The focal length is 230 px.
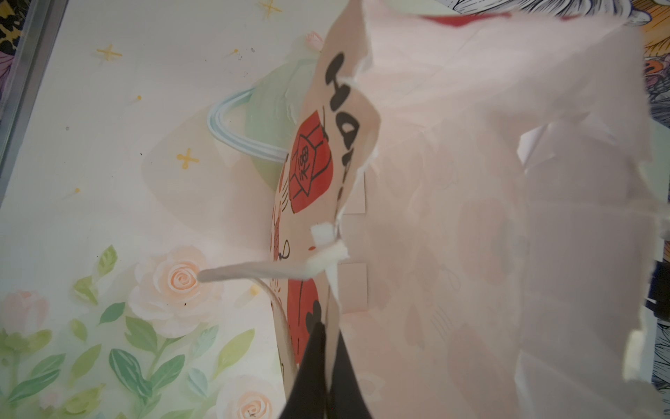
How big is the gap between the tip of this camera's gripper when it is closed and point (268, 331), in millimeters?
241

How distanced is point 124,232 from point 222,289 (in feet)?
0.403

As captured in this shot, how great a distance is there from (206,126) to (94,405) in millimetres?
310

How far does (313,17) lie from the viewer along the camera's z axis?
1.068ft

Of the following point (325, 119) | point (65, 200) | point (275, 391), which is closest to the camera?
point (325, 119)

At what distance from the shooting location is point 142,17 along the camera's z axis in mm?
275

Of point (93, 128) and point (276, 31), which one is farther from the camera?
point (276, 31)

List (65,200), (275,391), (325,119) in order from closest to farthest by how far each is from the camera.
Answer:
(325,119)
(65,200)
(275,391)

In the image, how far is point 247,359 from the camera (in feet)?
0.958

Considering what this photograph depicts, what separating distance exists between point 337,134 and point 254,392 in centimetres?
33.5

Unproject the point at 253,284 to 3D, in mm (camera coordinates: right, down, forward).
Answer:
(-93, 96, 296)

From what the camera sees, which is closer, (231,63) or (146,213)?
(146,213)

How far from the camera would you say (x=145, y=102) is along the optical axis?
272mm

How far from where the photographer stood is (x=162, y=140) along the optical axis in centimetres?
27.6

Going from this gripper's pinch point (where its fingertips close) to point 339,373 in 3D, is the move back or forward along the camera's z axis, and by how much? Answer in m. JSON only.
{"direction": "back", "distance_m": 0.028}

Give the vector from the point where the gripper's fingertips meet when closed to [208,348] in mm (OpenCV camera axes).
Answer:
(-142, 114, 186)

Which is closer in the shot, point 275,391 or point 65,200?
point 65,200

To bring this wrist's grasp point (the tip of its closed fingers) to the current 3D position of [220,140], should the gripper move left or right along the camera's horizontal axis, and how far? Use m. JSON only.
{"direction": "left", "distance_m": 0.133}

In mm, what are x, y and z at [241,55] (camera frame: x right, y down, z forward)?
(-110, -176, 300)

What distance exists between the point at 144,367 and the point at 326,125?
335 mm

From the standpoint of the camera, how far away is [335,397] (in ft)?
0.197

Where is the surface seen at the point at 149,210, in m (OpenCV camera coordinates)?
(-0.205, 0.008, 0.270)

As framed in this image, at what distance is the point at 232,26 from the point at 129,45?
0.117m

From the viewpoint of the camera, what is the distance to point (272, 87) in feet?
1.012

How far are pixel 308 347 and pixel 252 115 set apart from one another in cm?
28.3

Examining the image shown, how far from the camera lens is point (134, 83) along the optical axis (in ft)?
0.887

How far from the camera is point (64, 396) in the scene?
0.245 metres
